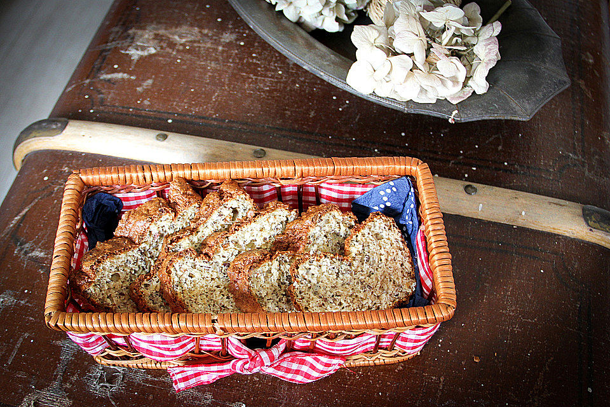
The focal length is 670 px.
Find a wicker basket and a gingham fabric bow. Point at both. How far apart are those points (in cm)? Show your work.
Wicker basket: at (248, 322), depth: about 47.3 cm
Gingham fabric bow: at (258, 364), depth: about 51.5 cm
Difference across the image: about 4.0 cm
Depth difference = 51.5 - 47.3 = 4.2 cm
Straight-line distance = sqrt(difference across the image^2 + depth difference^2) = sqrt(4.0^2 + 4.2^2) = 5.8 cm
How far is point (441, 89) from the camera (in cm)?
61.3
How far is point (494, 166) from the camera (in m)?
0.685
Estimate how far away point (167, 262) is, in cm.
52.4
